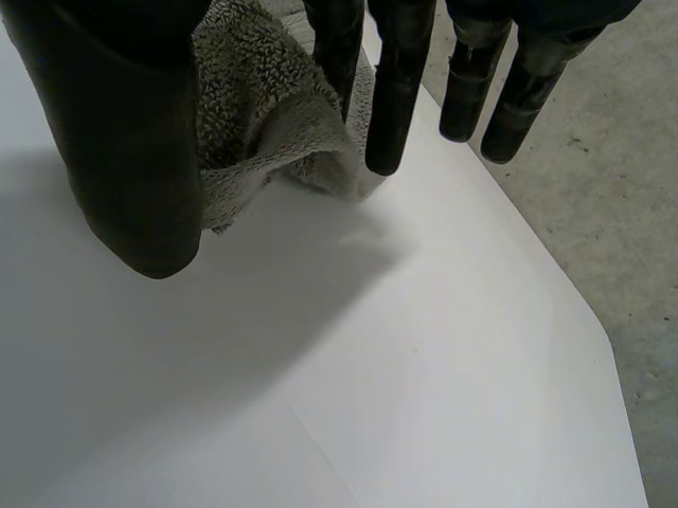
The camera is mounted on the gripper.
Where in the image can you see a speckled concrete floor? Format: JSON Answer: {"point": [614, 159]}
Give the depth of the spot at (557, 124) relative to the camera. Report lengths in meters. Format: JSON Answer: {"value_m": 0.538}
